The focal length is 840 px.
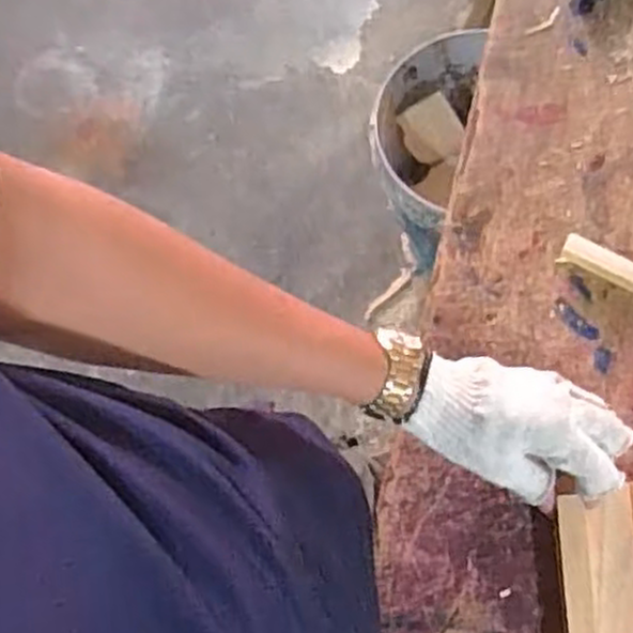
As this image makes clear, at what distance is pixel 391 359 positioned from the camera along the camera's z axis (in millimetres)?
510

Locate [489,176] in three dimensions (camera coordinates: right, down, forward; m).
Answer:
(0.133, -0.106, 0.646)

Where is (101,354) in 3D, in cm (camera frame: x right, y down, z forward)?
(-10.9, 2.1, 44.8)

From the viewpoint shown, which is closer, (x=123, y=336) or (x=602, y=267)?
(x=123, y=336)

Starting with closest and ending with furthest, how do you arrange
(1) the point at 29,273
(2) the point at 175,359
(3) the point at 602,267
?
(1) the point at 29,273, (2) the point at 175,359, (3) the point at 602,267

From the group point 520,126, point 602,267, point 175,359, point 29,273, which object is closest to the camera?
point 29,273

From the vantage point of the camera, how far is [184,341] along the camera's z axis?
45.2 centimetres

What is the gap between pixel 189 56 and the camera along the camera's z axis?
5.223ft

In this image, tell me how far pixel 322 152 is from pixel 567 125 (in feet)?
2.848

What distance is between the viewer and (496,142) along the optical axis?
655 mm

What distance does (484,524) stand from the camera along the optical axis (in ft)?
1.859

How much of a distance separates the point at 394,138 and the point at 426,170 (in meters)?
0.065

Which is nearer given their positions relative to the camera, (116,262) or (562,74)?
(116,262)

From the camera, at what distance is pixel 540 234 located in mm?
627

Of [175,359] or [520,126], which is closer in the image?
[175,359]

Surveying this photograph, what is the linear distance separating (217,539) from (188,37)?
4.543 feet

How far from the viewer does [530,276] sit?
61.8 centimetres

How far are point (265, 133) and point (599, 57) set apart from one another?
937 millimetres

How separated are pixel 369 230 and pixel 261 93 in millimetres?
332

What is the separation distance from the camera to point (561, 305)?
606 mm

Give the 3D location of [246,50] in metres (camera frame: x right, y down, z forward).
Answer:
(-0.117, -0.464, 1.578)

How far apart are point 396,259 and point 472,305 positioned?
2.615ft

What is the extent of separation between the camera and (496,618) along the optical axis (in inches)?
21.42
